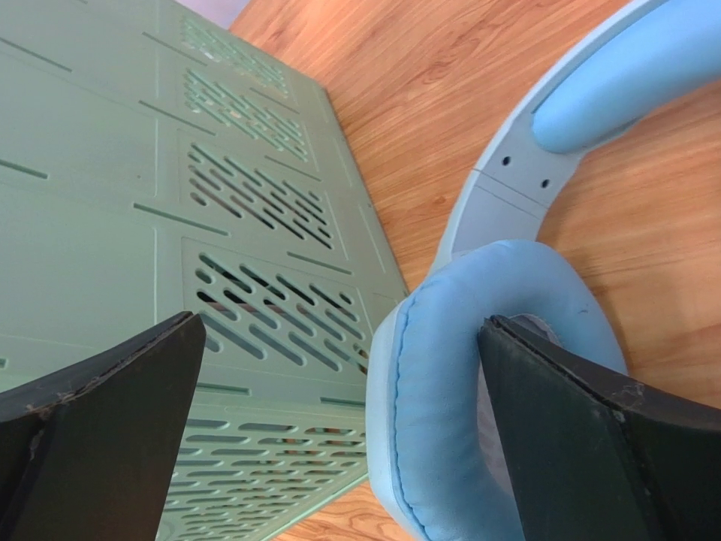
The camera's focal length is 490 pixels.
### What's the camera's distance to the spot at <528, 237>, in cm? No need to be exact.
About 20 centimeters from the camera.

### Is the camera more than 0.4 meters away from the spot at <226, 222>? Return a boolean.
False

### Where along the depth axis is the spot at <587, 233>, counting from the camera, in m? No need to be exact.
The spot at <587, 233> sits about 0.22 meters away.

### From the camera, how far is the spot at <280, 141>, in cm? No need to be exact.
About 32 centimeters from the camera.

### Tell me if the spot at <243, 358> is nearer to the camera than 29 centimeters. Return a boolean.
True

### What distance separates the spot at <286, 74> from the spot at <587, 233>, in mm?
It's about 290 millimeters.

